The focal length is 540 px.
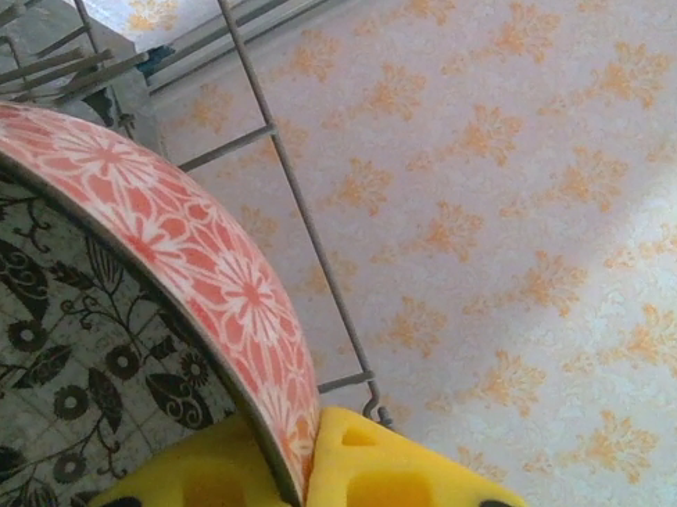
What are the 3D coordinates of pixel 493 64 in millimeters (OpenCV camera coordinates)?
(139, -171, 491)

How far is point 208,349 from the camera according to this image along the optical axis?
6.0 cm

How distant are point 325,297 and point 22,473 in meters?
0.408

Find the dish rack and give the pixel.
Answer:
(287, 172)

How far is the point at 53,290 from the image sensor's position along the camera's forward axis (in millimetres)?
121

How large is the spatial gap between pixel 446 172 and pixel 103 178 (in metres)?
0.460

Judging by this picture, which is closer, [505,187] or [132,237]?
[132,237]

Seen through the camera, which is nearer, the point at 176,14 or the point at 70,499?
the point at 70,499

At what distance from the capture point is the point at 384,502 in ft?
0.241

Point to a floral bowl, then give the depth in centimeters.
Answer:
[176, 241], 6.8 centimeters

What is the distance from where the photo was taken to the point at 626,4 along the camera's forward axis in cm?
46.3

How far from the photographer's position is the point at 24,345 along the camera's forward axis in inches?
5.01

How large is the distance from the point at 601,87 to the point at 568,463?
32.2cm

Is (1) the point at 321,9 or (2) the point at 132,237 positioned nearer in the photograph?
(2) the point at 132,237

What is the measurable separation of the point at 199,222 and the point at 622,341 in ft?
1.547

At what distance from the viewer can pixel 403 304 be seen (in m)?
0.513

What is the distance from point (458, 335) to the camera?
499 millimetres

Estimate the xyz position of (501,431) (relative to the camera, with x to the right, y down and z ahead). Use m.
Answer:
(0.143, 0.157, 0.489)

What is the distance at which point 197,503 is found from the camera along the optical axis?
6.9 centimetres
